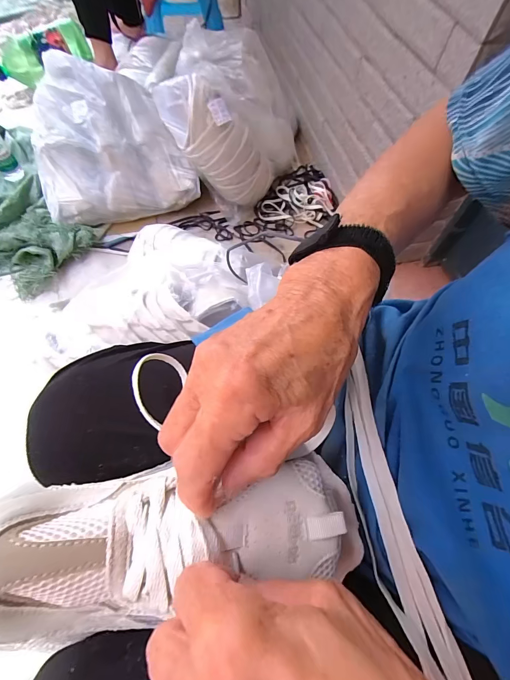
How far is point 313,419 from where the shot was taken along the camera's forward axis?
156 mm

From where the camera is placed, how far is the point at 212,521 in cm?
16.9

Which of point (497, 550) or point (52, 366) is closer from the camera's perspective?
point (497, 550)

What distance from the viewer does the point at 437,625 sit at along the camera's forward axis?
0.215 meters

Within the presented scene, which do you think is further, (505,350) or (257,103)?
(257,103)

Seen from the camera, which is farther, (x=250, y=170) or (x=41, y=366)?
(x=250, y=170)

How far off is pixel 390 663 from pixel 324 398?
9.0cm

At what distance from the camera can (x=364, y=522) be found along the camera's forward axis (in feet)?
0.790

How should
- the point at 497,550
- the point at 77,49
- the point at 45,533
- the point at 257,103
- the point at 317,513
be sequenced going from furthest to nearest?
the point at 77,49, the point at 257,103, the point at 497,550, the point at 317,513, the point at 45,533

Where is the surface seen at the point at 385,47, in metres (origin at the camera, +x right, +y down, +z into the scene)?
(0.254, -0.567, 0.640)

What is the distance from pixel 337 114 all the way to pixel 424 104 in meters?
0.360

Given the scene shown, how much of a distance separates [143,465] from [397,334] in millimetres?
248

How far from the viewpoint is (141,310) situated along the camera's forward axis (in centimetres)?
61.8

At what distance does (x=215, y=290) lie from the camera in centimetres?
61.0

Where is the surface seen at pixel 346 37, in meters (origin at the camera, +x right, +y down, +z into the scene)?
(0.213, -0.701, 0.765)

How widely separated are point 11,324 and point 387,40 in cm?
105.0

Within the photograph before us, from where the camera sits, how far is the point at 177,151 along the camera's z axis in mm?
899

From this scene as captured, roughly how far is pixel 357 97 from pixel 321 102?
0.680 ft

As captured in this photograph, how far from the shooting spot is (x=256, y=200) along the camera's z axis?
38.12 inches

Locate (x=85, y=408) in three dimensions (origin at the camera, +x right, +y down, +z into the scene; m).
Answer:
(-0.110, 0.045, 0.215)

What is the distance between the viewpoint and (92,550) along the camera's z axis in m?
0.156

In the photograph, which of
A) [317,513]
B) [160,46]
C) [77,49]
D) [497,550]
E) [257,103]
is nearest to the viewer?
[317,513]

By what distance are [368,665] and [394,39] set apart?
2.836 ft
